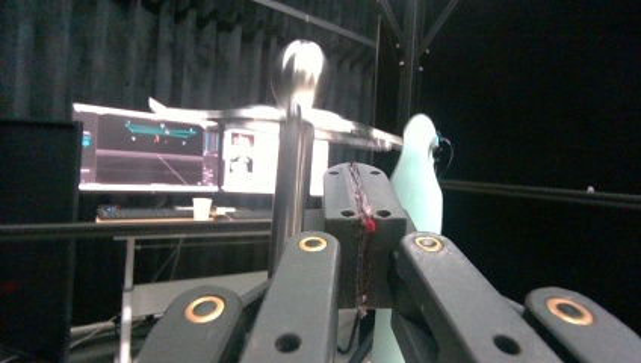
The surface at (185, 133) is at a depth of 149.2 cm.
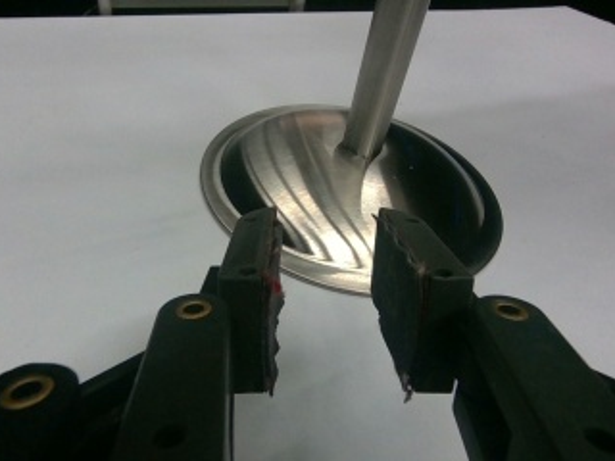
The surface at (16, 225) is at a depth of 15.5 cm.
